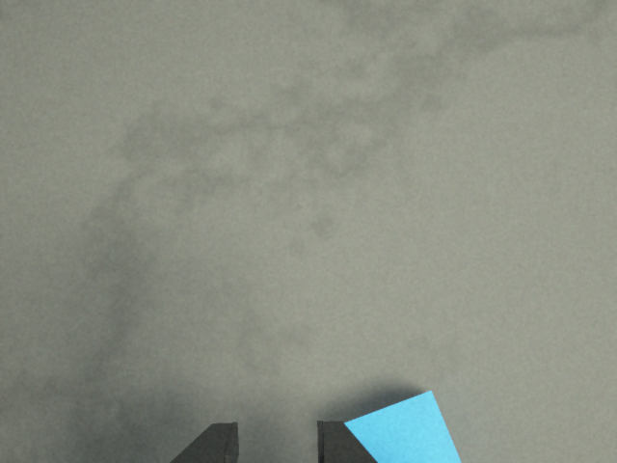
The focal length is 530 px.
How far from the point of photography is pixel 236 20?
25.2 centimetres

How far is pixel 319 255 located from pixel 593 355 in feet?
0.331

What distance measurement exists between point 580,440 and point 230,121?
0.180 metres

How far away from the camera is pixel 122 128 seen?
24.7cm

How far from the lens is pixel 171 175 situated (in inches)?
9.20

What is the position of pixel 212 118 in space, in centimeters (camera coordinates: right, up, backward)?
(-4.3, 5.1, -23.8)

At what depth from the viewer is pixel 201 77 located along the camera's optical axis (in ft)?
0.808

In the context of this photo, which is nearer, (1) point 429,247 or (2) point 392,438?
(2) point 392,438

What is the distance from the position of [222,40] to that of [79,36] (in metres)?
0.079

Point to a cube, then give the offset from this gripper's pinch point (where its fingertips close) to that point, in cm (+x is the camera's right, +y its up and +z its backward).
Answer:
(407,432), offset (3.7, -0.7, -2.0)

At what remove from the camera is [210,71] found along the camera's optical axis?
0.807 feet

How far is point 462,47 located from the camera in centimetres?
22.3

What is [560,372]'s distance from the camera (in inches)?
7.03

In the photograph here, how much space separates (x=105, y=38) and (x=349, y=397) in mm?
208

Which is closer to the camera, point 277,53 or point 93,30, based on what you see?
point 277,53

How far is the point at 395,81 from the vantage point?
0.224 metres

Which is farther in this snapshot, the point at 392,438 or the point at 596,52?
the point at 596,52

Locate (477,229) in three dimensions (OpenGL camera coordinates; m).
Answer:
(0.063, 0.001, -0.199)
